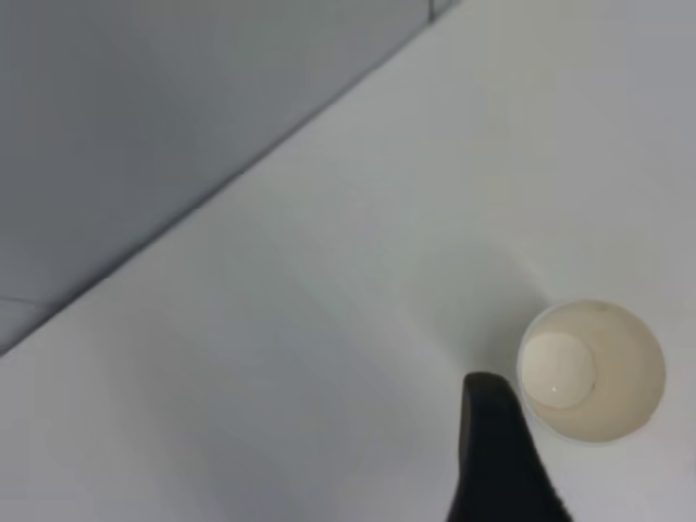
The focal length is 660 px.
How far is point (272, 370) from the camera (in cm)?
55.0
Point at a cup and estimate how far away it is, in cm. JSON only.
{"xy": [591, 359], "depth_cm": 51.8}
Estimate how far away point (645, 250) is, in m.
0.53
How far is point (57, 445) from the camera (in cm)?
56.2
